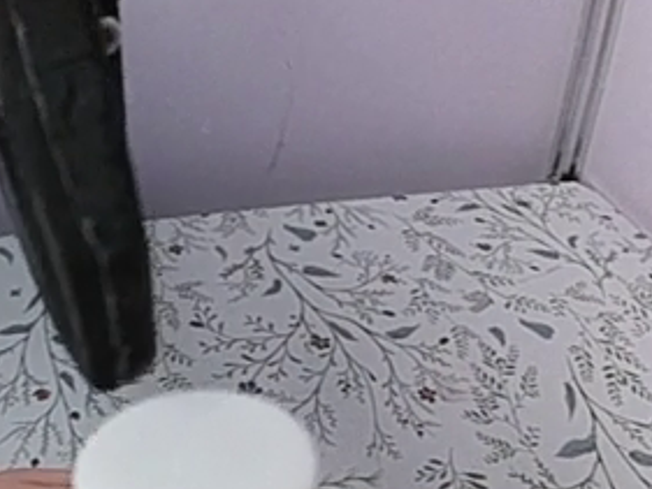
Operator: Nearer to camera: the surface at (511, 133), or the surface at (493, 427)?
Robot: surface at (493, 427)
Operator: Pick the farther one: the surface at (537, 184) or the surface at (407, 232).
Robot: surface at (537, 184)
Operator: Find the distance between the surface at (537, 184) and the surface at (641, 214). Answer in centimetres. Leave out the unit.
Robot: 12.0
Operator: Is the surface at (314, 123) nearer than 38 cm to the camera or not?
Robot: No
